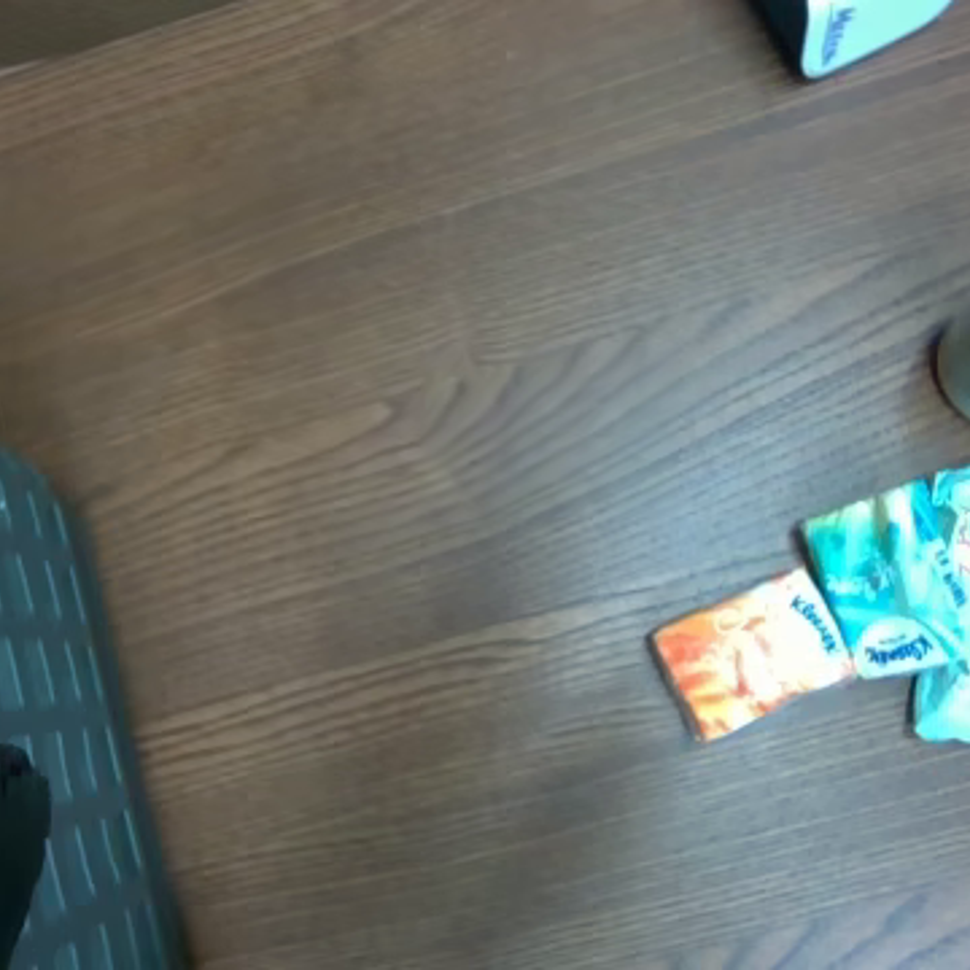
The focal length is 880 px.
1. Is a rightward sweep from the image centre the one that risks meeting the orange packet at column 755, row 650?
yes
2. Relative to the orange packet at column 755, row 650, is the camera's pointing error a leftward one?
yes
